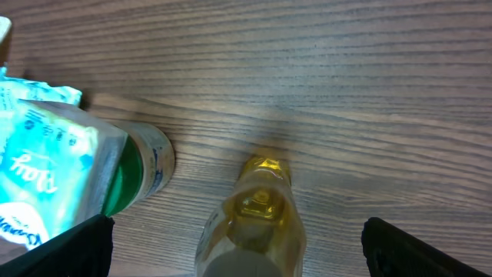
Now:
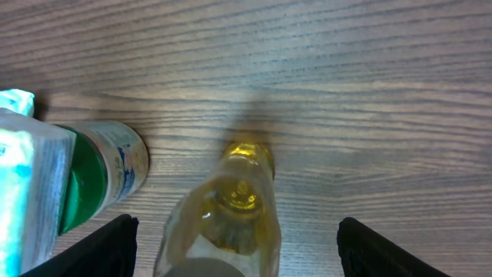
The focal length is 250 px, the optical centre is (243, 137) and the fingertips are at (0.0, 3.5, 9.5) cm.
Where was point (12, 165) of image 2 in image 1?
[80, 155]
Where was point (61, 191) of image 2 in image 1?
[109, 182]
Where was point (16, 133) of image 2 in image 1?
[87, 128]
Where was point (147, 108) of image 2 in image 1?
[179, 116]
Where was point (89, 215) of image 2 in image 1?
[123, 206]
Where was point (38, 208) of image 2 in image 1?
[90, 194]
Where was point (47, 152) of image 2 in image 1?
[105, 147]
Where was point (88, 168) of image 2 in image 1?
[130, 164]
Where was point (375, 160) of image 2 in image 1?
[386, 187]
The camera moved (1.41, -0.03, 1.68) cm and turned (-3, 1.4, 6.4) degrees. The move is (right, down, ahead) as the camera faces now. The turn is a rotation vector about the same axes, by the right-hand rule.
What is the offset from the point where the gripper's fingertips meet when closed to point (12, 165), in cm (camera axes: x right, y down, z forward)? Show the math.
Same point in image 1: (80, 155)
Lens distortion: small
With the camera's turn undone = (80, 155) rotated by (3, -1.4, -6.4) degrees = (74, 161)
Disparity in x = 74 - 12 = 62 px
Pixels from centre = 74 - 243 = -169 px
Depth = (focal length * move right - pixels from centre * move ahead) / disparity = (250 * 1.41 - (-169) * 1.68) / 62 = (352.5 - (-283.92)) / 62 = 636.42 / 62 = 10.3 cm
Right of the camera = (x - centre x) * depth / focal length = (12 - 243) * 10.3 / 250 = -9.5 cm
Down from the camera = (y - centre y) * depth / focal length = (165 - 137) * 10.3 / 250 = 1.2 cm
From the fingertips = (right, down, depth) - fingertips = (-9.5, 1.2, 10.3) - (0.0, 3.5, 9.5) = (-9.5, -2.3, 0.8) cm
Is that point where the fingertips would close? no
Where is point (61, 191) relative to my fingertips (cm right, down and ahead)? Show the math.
Same point in image 1: (109, 182)
Lens distortion: small
With the camera's turn undone = (109, 182) rotated by (3, -1.4, -6.4) degrees = (108, 184)
Disparity in x = 108 - 61 = 47 px
Pixels from centre = 108 - 243 = -135 px
Depth = (focal length * move right - pixels from centre * move ahead) / disparity = (250 * 1.41 - (-135) * 1.68) / 47 = (352.5 - (-226.8)) / 47 = 579.3 / 47 = 12.3 cm
Right of the camera ≈ -9.1 cm
Down from the camera ≈ 2.7 cm
From the fingertips = (right, down, depth) - fingertips = (-9.1, 2.7, 12.3) - (0.0, 3.5, 9.5) = (-9.1, -0.8, 2.8) cm
Is that point where the fingertips would close? no
